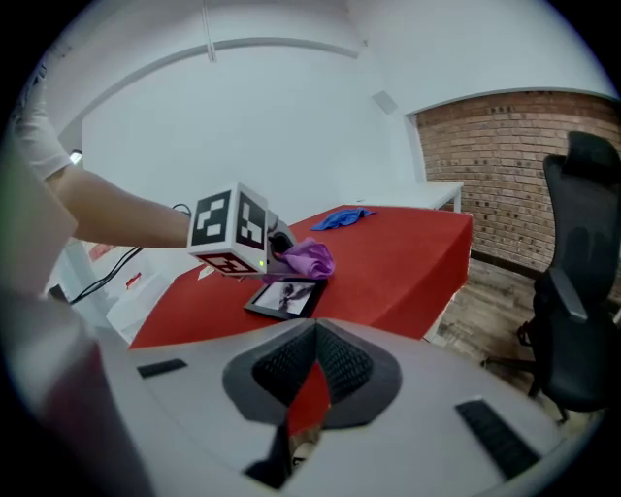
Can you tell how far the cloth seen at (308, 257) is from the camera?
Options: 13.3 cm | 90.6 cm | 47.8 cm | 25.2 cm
25.2 cm
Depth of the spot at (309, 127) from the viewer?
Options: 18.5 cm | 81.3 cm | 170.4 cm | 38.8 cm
81.3 cm
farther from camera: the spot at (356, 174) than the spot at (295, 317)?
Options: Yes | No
Yes
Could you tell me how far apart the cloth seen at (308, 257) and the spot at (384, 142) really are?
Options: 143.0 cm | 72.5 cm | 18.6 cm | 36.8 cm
143.0 cm
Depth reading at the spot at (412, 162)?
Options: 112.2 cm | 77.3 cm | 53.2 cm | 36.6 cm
112.2 cm
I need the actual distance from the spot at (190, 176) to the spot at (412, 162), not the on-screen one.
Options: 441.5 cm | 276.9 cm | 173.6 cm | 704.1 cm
173.6 cm
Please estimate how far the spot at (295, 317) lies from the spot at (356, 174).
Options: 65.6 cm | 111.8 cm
111.8 cm
